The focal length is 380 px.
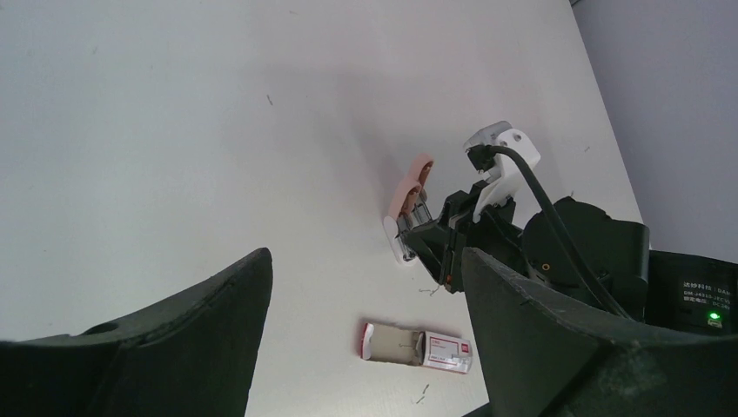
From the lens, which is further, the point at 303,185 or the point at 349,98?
the point at 349,98

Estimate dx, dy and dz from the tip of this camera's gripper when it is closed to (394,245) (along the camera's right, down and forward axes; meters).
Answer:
(0.029, 0.023, 0.301)

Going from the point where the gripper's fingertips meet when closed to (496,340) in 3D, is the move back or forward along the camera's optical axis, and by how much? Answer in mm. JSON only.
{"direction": "back", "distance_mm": 41}

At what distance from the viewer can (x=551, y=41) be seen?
73.7cm

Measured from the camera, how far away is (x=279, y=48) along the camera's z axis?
446 millimetres

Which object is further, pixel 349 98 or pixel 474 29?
pixel 474 29

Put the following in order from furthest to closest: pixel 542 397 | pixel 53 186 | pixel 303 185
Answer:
1. pixel 303 185
2. pixel 53 186
3. pixel 542 397

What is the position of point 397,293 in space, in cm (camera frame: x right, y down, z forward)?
(2.9, 9.6, 44.2)

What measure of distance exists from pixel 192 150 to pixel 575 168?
0.621m

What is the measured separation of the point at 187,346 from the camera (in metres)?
0.080

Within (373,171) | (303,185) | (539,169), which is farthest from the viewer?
(539,169)

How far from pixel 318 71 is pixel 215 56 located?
119mm

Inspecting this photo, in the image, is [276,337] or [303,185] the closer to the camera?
[276,337]

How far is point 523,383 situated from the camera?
91 mm

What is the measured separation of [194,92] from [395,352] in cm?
35.3

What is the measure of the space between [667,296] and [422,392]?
27.2cm

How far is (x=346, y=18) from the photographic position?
50.6 cm

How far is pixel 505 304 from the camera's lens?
10.2 cm

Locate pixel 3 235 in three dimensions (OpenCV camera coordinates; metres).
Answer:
(-0.288, 0.019, 0.291)

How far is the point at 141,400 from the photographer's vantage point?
0.065 meters

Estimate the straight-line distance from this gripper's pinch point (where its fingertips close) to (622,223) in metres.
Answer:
0.169

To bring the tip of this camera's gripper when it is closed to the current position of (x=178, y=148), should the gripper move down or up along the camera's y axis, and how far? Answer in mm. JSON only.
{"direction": "up", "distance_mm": 79}

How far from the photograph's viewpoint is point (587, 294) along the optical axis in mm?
220

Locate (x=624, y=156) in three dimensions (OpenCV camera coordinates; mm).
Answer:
(546, -119, 805)

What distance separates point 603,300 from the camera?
212mm

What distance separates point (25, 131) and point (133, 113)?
0.081 metres

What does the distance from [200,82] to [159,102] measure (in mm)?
47
